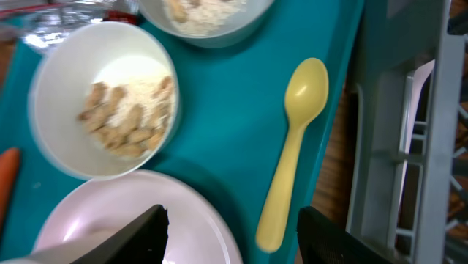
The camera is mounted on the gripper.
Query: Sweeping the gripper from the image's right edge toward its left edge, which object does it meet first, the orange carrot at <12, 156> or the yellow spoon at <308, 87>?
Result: the yellow spoon
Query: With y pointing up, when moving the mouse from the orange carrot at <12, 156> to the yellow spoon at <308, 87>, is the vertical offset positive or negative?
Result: positive
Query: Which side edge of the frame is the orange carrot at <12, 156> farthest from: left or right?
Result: right
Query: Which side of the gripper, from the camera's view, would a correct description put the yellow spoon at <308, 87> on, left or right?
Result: right
